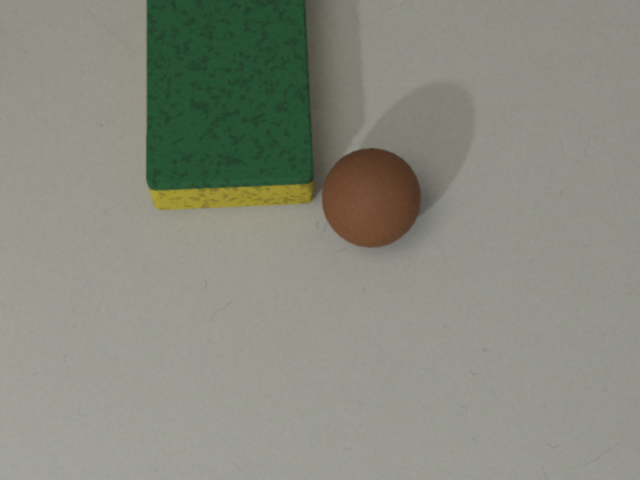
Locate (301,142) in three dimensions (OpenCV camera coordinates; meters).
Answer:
(-0.007, -0.039, 0.505)

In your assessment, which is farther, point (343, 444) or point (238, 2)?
point (238, 2)

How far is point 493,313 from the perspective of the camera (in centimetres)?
50.8

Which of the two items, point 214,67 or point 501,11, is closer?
point 214,67

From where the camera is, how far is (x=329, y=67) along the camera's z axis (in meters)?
0.548

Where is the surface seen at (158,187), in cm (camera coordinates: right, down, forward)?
(-6.4, -2.1, 50.0)

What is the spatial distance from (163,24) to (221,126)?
5.3cm

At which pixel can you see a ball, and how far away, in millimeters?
[371,197], 485 millimeters

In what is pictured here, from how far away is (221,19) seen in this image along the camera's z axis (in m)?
0.525

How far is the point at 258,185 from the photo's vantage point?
0.503 m

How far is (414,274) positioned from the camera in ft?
1.687

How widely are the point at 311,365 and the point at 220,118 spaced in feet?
0.347

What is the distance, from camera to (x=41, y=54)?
1.806 ft

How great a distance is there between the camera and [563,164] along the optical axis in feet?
1.743

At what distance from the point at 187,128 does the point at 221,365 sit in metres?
0.096

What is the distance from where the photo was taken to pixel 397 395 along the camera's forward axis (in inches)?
19.54
